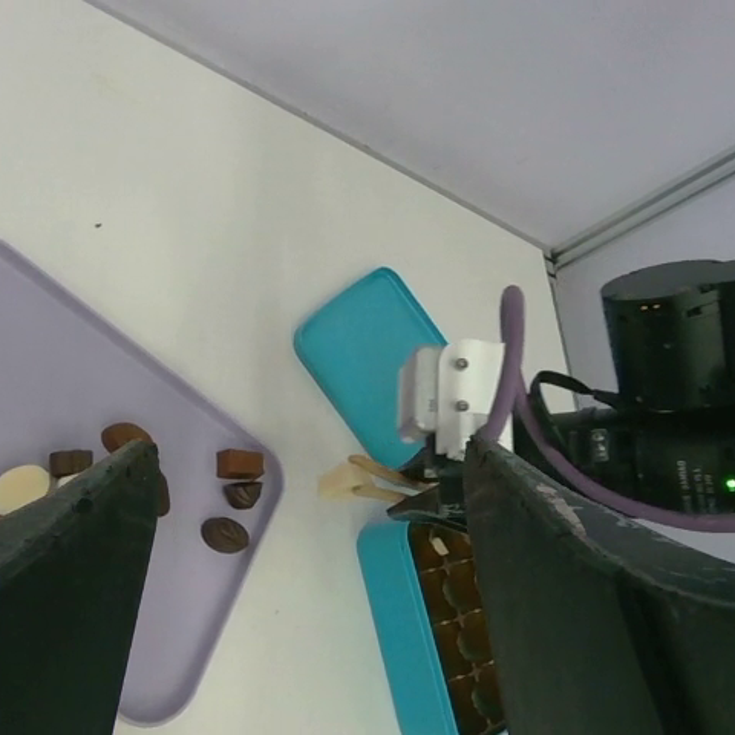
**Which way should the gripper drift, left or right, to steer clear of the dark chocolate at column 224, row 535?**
Right

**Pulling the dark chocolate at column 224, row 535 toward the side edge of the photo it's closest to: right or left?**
Left

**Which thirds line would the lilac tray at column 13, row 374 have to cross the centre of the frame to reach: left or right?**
Right

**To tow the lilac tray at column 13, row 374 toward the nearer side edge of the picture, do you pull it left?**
Yes

